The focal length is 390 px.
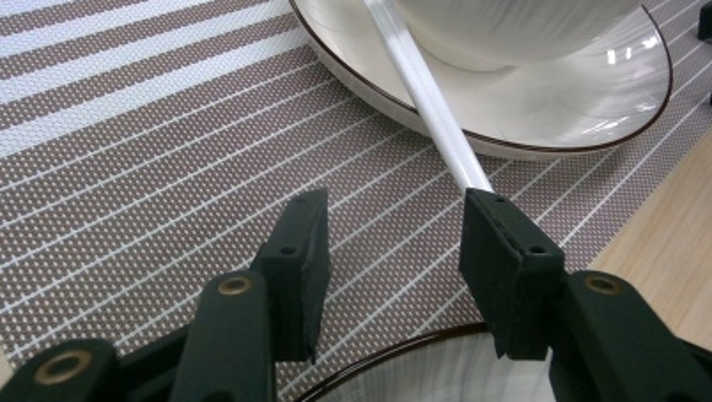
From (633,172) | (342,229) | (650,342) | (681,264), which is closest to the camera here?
(650,342)

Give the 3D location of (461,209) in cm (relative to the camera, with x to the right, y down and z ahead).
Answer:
(4.1, 0.3, 15.0)

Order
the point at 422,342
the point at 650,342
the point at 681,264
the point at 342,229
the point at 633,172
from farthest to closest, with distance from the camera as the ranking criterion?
the point at 633,172 → the point at 681,264 → the point at 342,229 → the point at 422,342 → the point at 650,342

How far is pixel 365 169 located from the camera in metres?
0.151

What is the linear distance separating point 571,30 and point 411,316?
0.109 meters

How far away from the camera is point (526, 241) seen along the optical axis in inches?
2.86

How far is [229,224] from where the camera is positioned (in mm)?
130

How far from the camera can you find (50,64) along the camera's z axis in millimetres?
147

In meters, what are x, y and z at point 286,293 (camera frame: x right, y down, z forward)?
(-0.013, 0.017, 0.073)

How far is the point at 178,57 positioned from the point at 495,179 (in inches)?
5.61

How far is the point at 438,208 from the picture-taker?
0.485 feet

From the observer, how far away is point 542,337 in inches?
2.84

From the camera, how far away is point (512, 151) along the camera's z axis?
0.131m

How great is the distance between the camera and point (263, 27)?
0.179 meters

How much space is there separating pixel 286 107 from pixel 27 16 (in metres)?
0.112

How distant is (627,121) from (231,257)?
16.3 centimetres

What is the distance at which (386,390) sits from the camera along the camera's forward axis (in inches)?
3.21

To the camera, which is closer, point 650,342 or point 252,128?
point 650,342

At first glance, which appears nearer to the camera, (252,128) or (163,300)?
(163,300)

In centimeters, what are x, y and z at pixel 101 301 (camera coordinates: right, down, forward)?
(-7.3, 2.9, 11.1)

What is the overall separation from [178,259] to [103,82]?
8.1cm

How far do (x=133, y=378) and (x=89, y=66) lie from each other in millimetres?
139

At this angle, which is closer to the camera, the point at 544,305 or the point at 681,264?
the point at 544,305
